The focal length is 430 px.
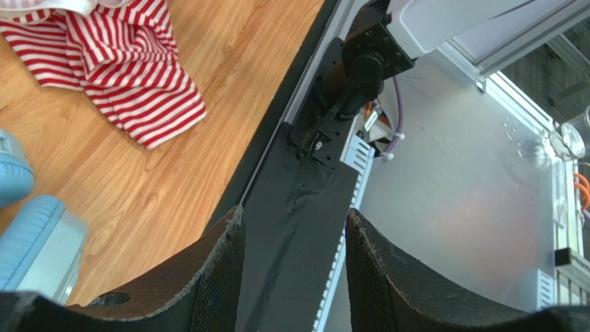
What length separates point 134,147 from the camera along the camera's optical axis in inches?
16.07

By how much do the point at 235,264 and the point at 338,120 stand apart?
0.43 m

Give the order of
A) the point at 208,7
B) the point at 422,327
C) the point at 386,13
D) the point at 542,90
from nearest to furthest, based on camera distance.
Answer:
the point at 422,327 < the point at 386,13 < the point at 208,7 < the point at 542,90

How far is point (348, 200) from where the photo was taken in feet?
1.69

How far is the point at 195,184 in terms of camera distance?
0.43 metres

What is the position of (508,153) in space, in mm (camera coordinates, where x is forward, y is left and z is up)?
(748, -370, 22)

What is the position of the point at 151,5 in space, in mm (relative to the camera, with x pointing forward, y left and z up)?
(419, 139, 157)

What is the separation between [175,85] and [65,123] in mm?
102

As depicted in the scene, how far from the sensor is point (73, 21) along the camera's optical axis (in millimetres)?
370

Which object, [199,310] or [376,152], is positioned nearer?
[199,310]

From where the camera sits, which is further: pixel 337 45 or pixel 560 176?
pixel 560 176

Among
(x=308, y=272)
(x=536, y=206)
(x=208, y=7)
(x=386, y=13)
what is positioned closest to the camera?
(x=386, y=13)

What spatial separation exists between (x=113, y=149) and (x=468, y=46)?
0.65 meters

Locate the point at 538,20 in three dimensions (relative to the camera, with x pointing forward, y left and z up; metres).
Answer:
(0.698, -0.399, 0.238)

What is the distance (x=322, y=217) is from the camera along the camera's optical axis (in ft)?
1.60

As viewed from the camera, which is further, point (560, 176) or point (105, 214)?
point (560, 176)

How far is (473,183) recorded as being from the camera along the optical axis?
663 mm

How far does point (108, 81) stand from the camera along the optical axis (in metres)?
0.38

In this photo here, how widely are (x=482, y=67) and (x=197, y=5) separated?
534 millimetres

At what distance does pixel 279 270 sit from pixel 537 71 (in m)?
2.99

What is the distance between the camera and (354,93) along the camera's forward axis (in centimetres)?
49.9

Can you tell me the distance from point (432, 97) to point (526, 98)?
295 mm

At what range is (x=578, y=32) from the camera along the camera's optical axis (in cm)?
291.0
